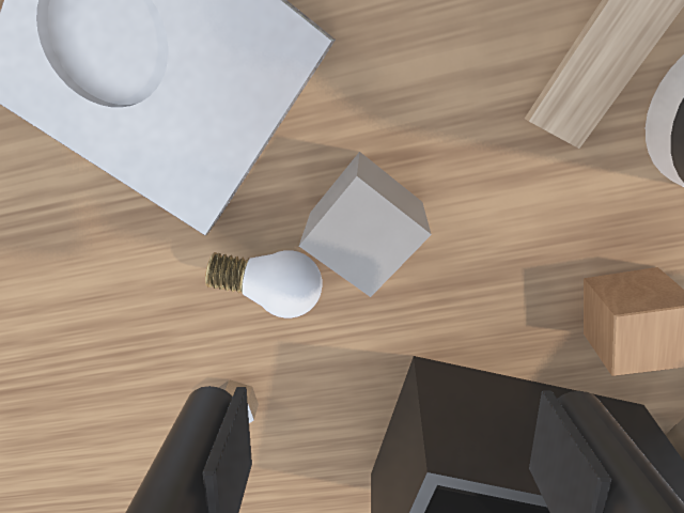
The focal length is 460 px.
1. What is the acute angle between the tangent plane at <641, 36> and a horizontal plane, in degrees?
0 deg
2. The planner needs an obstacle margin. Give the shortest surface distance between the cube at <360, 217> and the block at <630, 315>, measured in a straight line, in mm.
71 mm
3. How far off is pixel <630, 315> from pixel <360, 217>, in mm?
98 mm
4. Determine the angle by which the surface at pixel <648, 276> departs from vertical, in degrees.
0 deg
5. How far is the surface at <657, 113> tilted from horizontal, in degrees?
90 deg
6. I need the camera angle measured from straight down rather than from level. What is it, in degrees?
27 deg
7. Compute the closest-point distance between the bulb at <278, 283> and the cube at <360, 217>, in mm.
11 mm
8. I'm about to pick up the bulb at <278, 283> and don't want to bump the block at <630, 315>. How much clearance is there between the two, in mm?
101 mm
